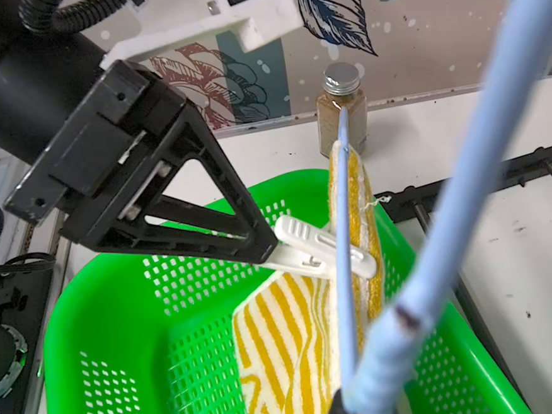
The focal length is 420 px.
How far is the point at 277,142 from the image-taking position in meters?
0.586

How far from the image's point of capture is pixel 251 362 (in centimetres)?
37.4

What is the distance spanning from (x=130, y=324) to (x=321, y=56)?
1.340 feet

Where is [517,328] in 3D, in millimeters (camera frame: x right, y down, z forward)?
(235, 111, 385)

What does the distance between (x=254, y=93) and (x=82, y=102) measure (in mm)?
493

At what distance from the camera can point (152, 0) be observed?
0.191m

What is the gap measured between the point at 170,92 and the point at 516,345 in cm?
37.2

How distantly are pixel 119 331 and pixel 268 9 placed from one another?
0.964 ft

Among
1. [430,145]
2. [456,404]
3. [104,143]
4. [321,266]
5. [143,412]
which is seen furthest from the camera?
[430,145]

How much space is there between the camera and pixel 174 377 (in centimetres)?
41.5

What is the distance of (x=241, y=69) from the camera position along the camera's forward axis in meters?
0.616

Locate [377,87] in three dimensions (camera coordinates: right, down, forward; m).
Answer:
(0.167, -0.181, 0.659)

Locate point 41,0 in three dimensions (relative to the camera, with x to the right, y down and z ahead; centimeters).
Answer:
(-7.9, -6.8, 16.2)

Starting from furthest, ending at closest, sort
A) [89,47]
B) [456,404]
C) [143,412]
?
[143,412]
[456,404]
[89,47]

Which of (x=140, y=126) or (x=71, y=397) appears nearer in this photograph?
(x=140, y=126)

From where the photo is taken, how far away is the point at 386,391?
0.058 meters

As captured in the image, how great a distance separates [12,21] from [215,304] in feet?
0.996

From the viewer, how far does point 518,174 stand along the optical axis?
47.4 centimetres

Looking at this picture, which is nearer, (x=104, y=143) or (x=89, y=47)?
(x=104, y=143)

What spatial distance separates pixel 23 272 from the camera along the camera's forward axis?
49.9 cm

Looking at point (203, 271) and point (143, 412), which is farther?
point (203, 271)

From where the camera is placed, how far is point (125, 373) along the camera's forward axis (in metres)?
0.392

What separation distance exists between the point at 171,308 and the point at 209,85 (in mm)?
319
